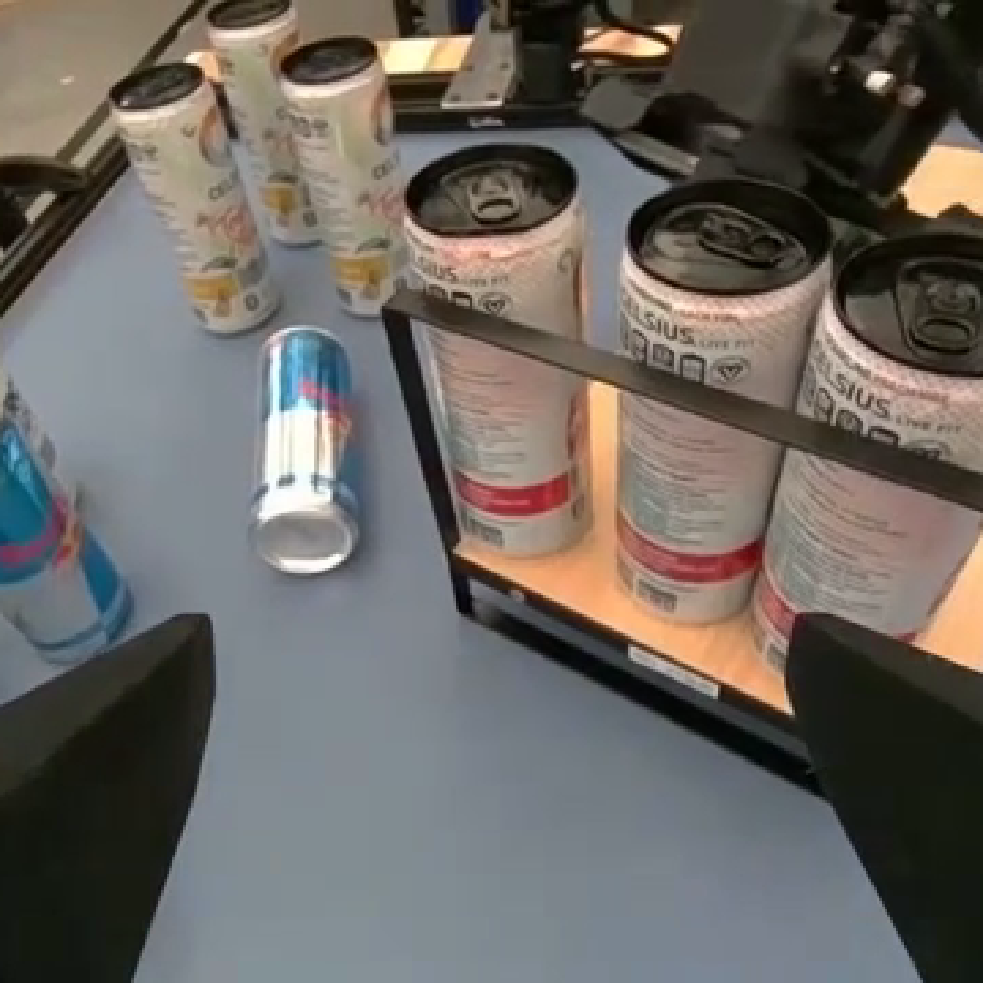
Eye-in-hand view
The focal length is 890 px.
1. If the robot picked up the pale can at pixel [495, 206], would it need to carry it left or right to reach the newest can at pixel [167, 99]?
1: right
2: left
2
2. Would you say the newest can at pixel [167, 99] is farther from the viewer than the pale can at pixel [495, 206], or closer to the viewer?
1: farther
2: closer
1
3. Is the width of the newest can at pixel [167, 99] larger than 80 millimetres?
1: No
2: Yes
1
